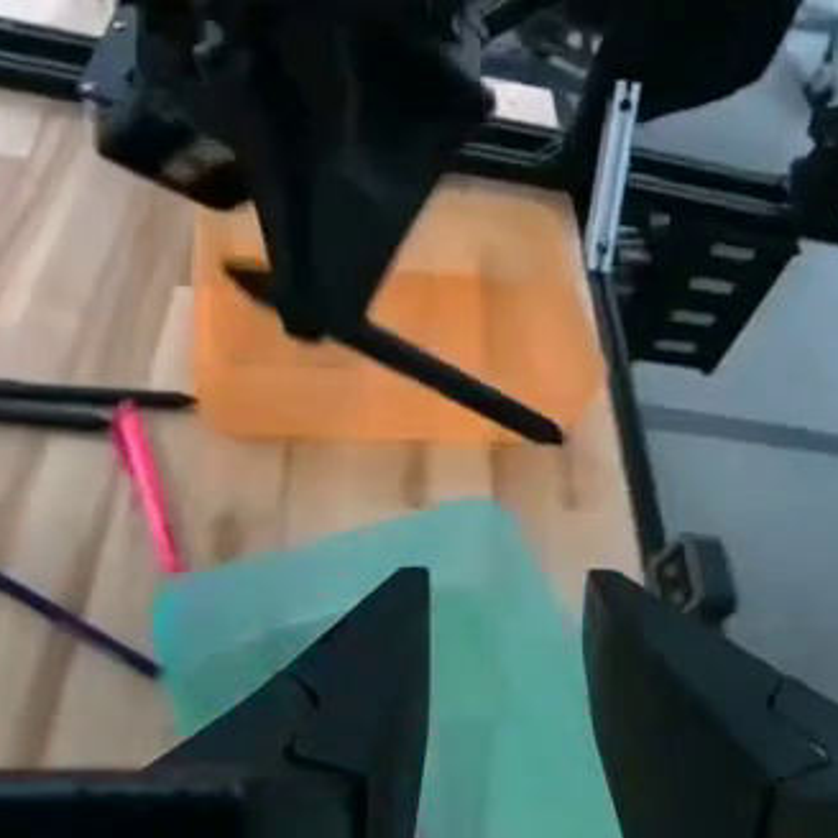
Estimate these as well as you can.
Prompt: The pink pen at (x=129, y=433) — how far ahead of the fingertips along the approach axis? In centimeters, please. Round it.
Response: 37

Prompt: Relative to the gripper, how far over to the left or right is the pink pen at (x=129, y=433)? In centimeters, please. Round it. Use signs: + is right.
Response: -20

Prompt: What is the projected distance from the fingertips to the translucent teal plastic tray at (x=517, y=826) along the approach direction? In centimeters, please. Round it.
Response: 23

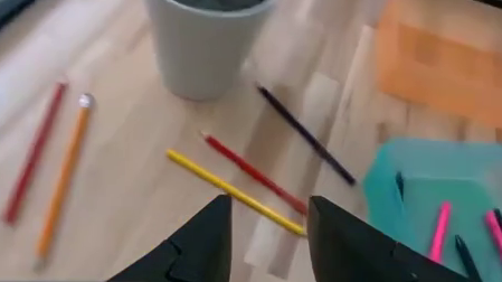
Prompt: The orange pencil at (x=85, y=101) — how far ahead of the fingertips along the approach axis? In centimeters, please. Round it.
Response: 30

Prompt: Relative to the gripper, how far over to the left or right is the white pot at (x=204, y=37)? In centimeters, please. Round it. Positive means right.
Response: -5

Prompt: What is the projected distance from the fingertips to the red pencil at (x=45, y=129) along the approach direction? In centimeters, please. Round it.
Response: 26

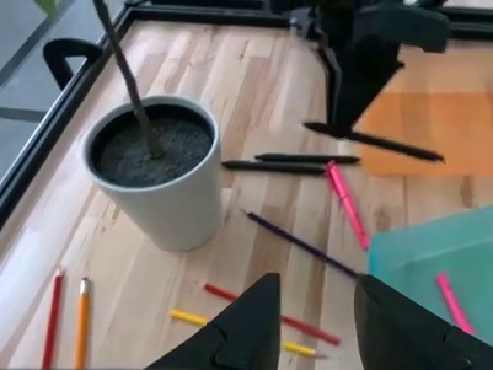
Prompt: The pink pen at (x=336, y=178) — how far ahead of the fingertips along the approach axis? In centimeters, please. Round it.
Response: 41

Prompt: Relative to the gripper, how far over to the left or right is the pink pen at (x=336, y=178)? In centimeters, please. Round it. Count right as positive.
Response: +5

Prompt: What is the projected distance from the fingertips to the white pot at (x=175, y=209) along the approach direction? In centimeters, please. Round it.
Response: 28

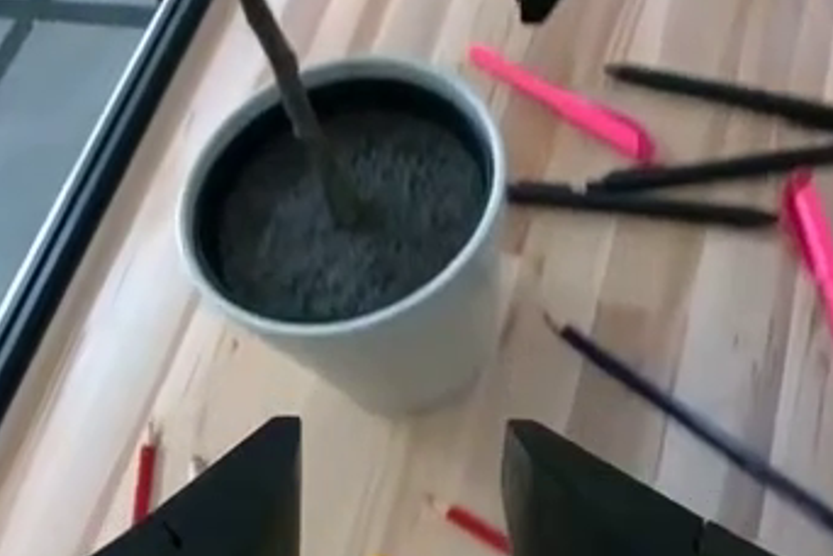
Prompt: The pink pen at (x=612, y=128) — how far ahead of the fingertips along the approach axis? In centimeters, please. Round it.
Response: 35

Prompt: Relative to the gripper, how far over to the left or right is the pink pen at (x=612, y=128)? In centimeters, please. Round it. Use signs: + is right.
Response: +14

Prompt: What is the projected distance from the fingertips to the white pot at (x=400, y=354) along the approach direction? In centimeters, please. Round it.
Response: 19

